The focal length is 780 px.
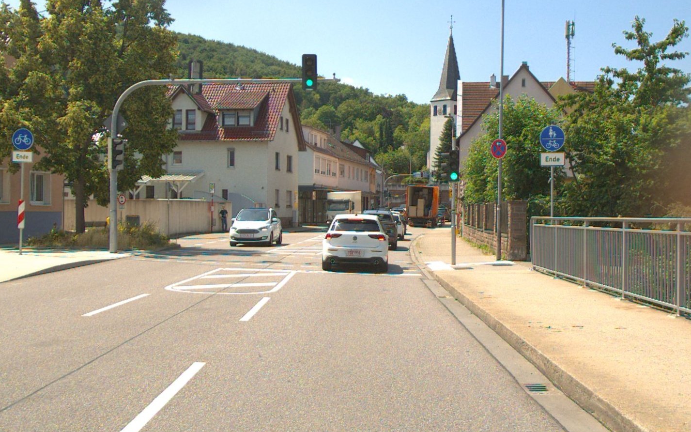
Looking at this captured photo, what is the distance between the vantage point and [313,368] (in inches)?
307

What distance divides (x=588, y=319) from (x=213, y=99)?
193ft

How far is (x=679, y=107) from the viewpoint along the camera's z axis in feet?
75.1

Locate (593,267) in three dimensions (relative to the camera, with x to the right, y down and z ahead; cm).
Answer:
(474, 94, 1477)

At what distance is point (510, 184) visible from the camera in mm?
26604

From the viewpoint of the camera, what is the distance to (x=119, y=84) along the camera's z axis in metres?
29.9

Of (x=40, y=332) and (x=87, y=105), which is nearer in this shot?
(x=40, y=332)

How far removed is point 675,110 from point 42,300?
17.8 m

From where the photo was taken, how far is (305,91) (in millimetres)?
23758

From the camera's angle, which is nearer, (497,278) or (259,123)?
(497,278)

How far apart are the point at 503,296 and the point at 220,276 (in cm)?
712

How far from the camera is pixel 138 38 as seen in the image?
97.3 ft

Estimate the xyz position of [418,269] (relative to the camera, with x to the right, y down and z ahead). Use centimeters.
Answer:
(199, 140, 2131)

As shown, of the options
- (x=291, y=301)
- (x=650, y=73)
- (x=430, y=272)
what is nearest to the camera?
(x=291, y=301)

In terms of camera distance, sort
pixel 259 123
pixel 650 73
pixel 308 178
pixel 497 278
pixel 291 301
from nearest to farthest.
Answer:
pixel 291 301 → pixel 497 278 → pixel 650 73 → pixel 259 123 → pixel 308 178

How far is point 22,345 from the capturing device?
8.81 meters

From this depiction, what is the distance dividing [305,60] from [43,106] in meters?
10.1

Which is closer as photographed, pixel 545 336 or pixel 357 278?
pixel 545 336

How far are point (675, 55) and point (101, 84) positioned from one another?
18.8 metres

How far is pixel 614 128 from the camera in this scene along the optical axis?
23.0m

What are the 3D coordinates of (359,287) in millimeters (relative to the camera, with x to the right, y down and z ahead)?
(284, 1422, 16263)

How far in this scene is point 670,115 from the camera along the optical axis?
2213 centimetres

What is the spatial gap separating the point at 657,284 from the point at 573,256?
4.52 m
